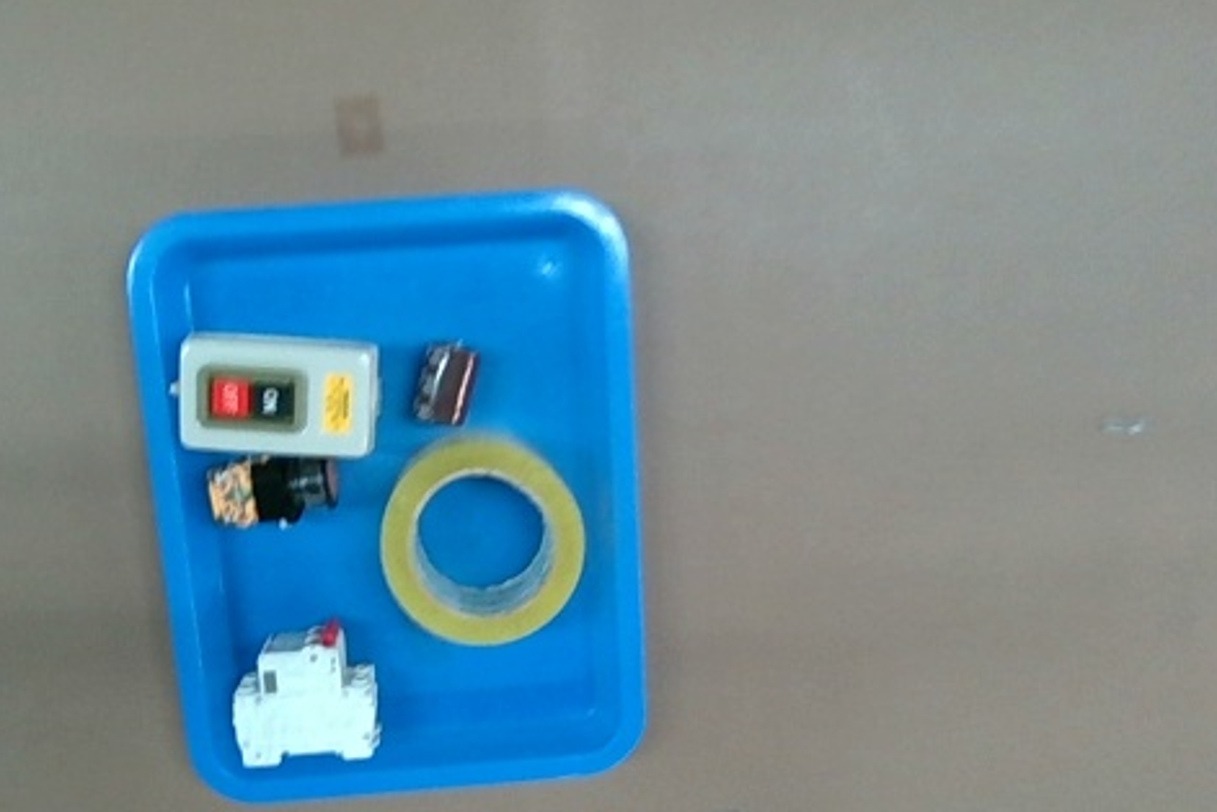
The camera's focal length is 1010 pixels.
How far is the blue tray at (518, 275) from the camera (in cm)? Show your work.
Real span ~ 33.0 cm
Opposite edges: (373, 202), (409, 790)
Apparent span = sqrt((409 - 373)**2 + (790 - 202)**2) = 589 px
Distance = focal length * real span / apparent span = 1010 * 33.0 / 589 = 56.6 cm
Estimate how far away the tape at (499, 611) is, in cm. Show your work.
Real span ~ 11.3 cm
Opposite edges: (466, 641), (500, 437)
Apparent span = sqrt((500 - 466)**2 + (641 - 437)**2) = 207 px
Distance = focal length * real span / apparent span = 1010 * 11.3 / 207 = 55.1 cm
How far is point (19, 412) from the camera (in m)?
0.558
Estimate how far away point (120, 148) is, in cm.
53.3
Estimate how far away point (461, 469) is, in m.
0.528
